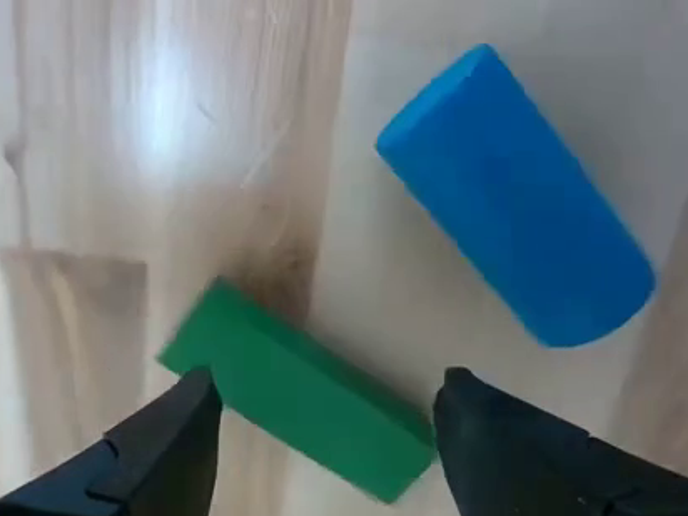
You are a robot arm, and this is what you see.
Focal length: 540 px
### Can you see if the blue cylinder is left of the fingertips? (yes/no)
No.

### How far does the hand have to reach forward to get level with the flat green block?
2.6 cm in the pointing direction.

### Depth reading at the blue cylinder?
The camera is 10.8 cm from the blue cylinder.

